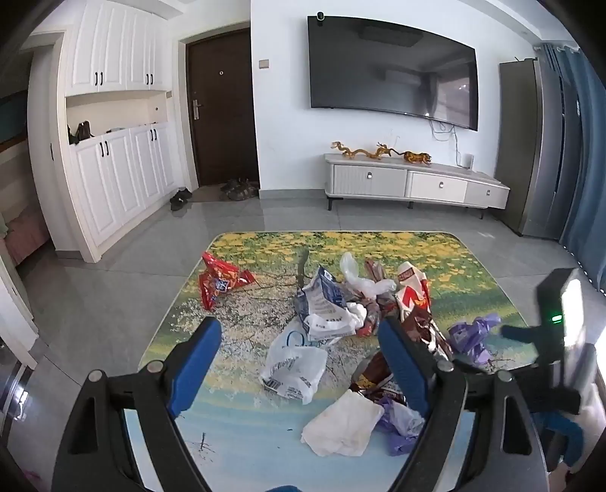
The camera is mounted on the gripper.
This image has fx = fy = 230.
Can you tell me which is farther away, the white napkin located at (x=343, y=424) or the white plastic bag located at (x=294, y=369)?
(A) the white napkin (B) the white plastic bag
B
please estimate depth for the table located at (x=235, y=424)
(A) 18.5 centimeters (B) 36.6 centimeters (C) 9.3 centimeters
A
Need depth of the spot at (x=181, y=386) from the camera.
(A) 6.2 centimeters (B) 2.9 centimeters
A
